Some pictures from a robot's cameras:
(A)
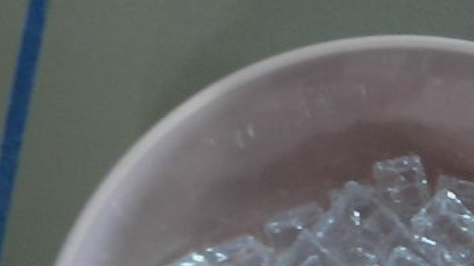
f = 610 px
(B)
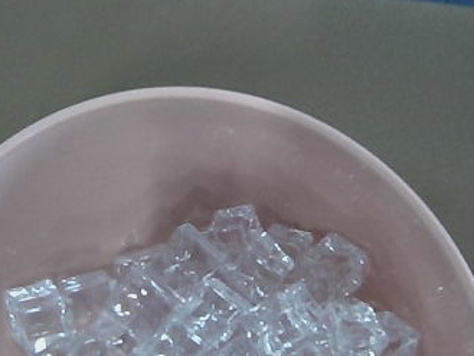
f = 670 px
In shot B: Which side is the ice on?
left

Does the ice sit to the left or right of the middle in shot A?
right

